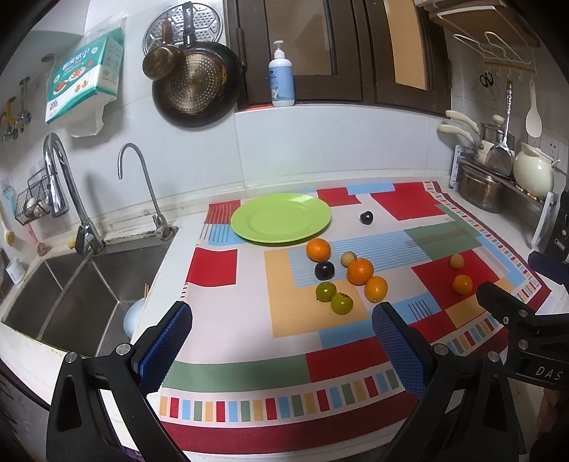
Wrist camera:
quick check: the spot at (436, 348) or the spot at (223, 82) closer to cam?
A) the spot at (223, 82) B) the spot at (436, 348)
B
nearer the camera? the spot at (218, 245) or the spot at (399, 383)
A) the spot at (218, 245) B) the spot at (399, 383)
B
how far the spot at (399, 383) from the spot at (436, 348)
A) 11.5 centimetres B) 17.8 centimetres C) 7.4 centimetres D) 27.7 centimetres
B
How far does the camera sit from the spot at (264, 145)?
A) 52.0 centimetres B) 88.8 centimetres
A
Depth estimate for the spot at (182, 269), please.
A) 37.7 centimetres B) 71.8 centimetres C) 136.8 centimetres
A
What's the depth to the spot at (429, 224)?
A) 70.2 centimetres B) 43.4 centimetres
B
